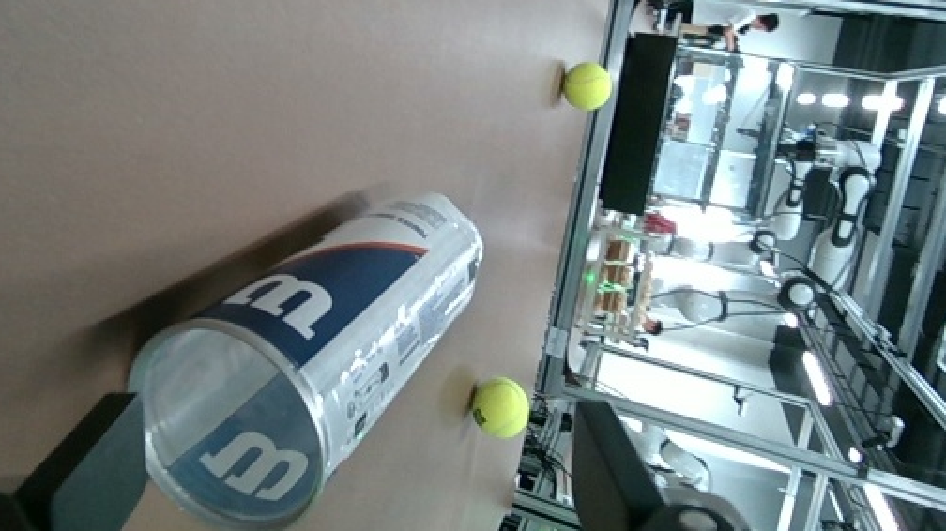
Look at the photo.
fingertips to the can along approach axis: 8.6cm
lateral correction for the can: Left
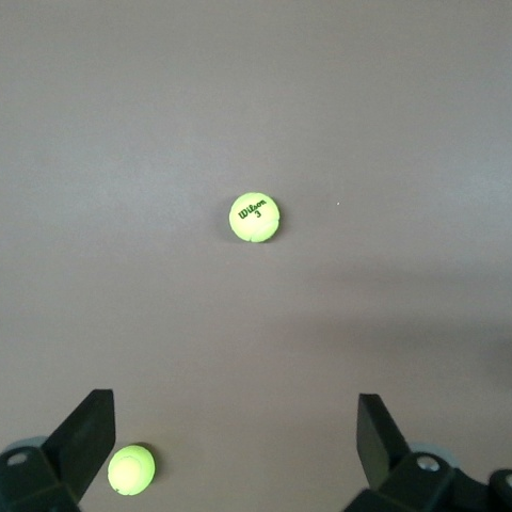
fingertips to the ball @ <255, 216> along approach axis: 39.1cm
